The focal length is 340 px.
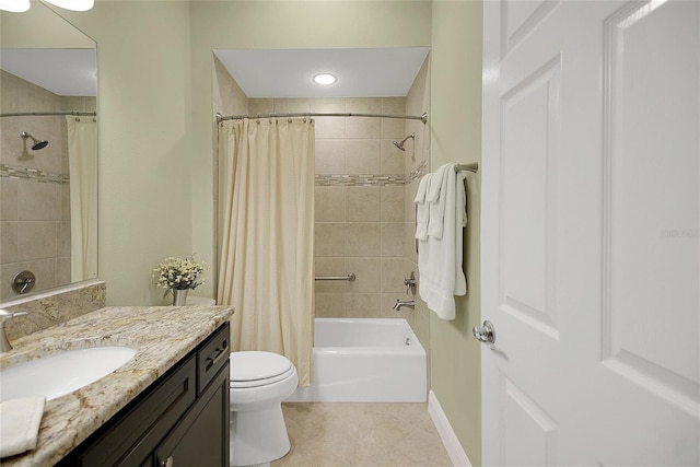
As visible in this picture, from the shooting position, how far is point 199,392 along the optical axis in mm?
1101

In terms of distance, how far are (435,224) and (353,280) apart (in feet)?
5.01

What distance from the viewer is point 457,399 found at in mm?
1721

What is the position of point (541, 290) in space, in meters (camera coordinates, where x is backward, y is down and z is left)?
(-0.75, 0.13, -0.42)

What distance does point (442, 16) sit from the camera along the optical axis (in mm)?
2021

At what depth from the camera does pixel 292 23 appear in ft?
7.52

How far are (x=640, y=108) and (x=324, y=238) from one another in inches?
105

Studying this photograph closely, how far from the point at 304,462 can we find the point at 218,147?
1.99 meters

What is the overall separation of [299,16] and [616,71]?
2233mm

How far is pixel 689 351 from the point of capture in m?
0.45

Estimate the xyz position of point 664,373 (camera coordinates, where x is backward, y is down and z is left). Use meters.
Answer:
(-0.48, 0.20, -0.45)

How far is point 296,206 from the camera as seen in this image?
2289 mm

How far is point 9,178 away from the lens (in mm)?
1062

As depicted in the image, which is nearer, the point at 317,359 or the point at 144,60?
the point at 144,60

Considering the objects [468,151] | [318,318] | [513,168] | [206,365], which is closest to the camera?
[513,168]

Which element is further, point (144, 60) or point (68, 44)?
point (144, 60)

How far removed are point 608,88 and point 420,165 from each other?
6.44ft

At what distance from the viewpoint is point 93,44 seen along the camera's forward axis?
1439 millimetres

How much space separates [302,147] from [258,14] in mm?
936

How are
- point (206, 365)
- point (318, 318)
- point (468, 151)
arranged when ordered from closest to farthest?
1. point (206, 365)
2. point (468, 151)
3. point (318, 318)

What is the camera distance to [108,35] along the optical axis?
152 cm

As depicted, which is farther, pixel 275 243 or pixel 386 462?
pixel 275 243

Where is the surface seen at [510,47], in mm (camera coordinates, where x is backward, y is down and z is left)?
(-904, -492, -424)
